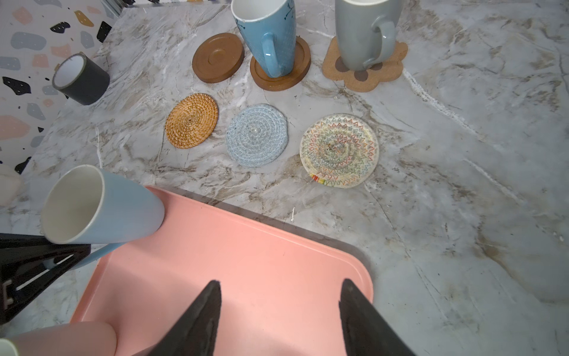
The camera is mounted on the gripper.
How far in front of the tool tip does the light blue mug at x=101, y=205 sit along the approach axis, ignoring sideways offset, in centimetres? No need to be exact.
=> 12
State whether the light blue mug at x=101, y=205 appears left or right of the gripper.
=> left
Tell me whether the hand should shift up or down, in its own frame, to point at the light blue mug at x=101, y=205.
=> down
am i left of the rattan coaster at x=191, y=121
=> no
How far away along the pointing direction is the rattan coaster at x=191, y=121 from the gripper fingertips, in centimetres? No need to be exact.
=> 31
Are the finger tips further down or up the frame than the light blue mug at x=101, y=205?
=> down
